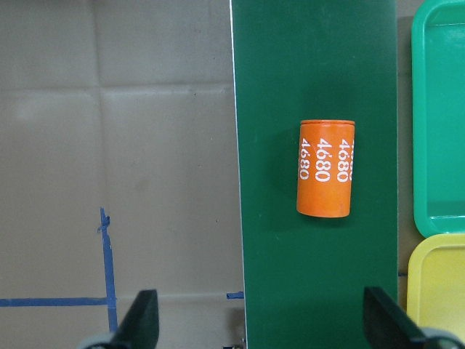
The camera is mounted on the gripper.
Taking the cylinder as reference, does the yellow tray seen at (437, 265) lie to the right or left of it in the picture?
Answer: right
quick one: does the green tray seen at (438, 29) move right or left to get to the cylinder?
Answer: left
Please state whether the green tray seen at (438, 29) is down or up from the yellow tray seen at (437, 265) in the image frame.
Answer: up
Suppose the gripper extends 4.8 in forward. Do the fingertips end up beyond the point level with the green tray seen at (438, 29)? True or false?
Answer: False.
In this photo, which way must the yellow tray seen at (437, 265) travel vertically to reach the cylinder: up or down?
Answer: up
